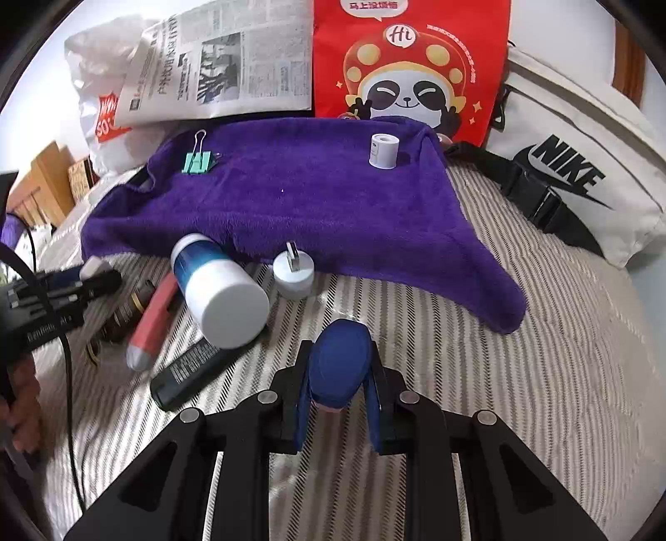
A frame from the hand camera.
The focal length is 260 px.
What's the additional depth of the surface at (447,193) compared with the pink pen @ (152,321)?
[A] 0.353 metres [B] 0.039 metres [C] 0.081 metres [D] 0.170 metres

B

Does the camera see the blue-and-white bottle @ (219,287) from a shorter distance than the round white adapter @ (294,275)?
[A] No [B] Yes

B

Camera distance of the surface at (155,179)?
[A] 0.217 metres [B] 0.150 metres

A

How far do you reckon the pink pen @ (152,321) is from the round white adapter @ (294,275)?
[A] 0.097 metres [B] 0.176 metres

A

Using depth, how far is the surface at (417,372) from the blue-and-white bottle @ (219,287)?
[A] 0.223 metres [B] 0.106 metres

B

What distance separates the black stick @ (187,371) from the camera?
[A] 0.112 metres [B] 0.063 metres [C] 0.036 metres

A

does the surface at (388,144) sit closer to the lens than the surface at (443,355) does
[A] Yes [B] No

B

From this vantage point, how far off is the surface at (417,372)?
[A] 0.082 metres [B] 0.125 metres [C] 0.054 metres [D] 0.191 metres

B

